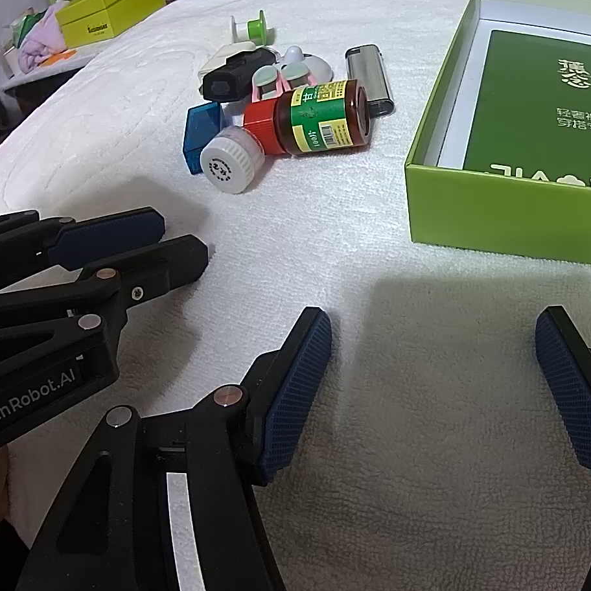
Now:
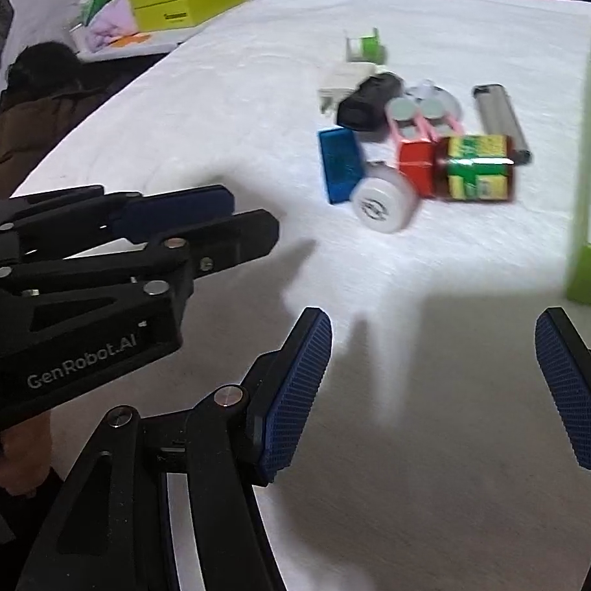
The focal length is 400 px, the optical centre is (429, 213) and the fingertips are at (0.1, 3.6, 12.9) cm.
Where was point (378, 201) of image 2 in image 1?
[221, 159]
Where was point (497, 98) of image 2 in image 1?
[367, 57]
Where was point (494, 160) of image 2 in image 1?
[333, 103]
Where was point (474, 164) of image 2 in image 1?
[313, 111]
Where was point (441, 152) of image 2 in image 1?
[284, 105]
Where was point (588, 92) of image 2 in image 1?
[457, 36]
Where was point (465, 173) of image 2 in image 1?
[305, 121]
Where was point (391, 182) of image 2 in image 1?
[234, 140]
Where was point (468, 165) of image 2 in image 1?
[307, 112]
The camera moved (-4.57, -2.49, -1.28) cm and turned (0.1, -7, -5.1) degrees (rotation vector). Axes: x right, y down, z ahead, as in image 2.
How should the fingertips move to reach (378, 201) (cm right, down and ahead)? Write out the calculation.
Same point in image 1: (221, 159)
Lens distortion: too large to triangulate
Estimated depth ≈ 18.0 cm
Right of the camera = (x − centre x) × depth / focal length = (378 − 429) × 18.0 / 400 = -2.3 cm
Down from the camera = (y − centre y) × depth / focal length = (201 − 213) × 18.0 / 400 = -0.5 cm
From the fingertips = (right, down, depth) − fingertips = (-2.3, -0.5, 18.0) − (0.1, 3.6, 12.9) = (-2.4, -4.1, 5.1) cm
Is that point where the fingertips would close? no
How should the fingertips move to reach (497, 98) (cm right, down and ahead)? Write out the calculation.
Same point in image 1: (367, 57)
Lens distortion: too large to triangulate
Estimated depth ≈ 25.2 cm
Right of the camera ≈ 4.4 cm
Down from the camera ≈ -7.6 cm
From the fingertips = (right, down, depth) − fingertips = (4.4, -7.6, 25.2) − (0.1, 3.6, 12.9) = (4.3, -11.2, 12.3) cm
Is that point where the fingertips would close? no
